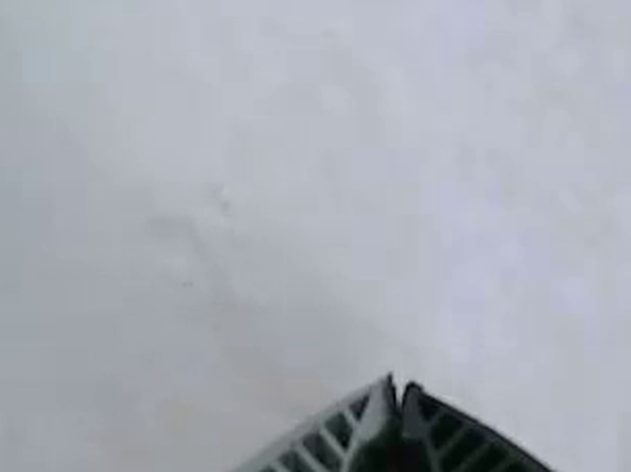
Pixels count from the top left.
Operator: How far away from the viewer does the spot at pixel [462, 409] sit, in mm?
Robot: The depth is 127mm.
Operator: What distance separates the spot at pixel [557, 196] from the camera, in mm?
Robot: Roughly 123mm.
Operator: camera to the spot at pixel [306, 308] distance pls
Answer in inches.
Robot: About 5.2in.
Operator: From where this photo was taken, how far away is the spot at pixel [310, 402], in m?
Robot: 0.133m from the camera.
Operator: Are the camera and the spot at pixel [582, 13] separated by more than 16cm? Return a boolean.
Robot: false
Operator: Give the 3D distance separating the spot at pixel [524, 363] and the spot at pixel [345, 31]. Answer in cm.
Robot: That's roughly 5.1cm.
